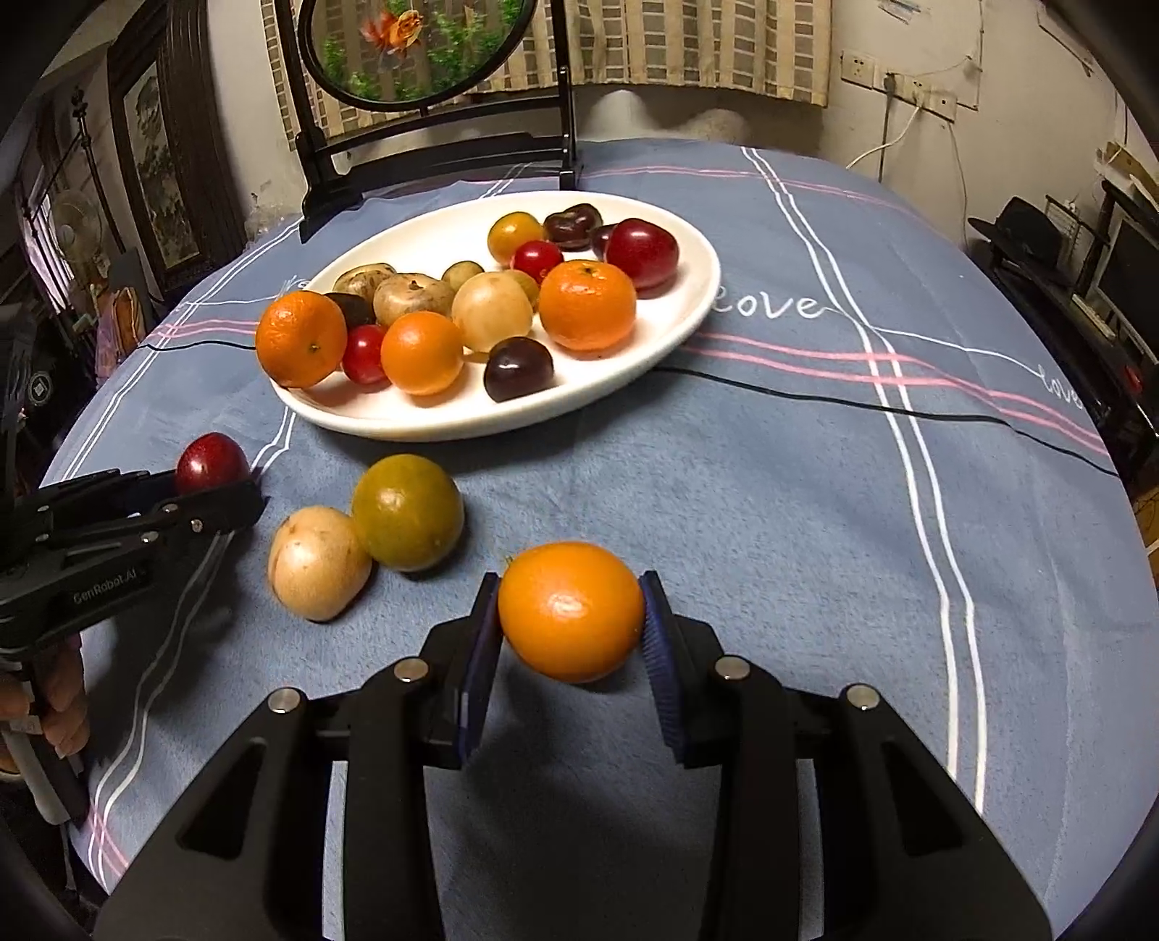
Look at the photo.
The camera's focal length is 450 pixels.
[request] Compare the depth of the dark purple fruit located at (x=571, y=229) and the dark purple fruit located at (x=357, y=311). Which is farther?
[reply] Of the dark purple fruit located at (x=571, y=229) and the dark purple fruit located at (x=357, y=311), the more distant from the viewpoint is the dark purple fruit located at (x=571, y=229).
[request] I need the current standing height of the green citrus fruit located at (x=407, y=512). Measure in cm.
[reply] As it sits, the green citrus fruit located at (x=407, y=512) is 3.0 cm tall.
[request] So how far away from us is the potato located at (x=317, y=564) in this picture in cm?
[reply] The camera is separated from the potato located at (x=317, y=564) by 12.5 cm.
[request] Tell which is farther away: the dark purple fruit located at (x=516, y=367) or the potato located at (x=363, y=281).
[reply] From the camera's viewpoint, the farther of the dark purple fruit located at (x=516, y=367) and the potato located at (x=363, y=281) is the potato.
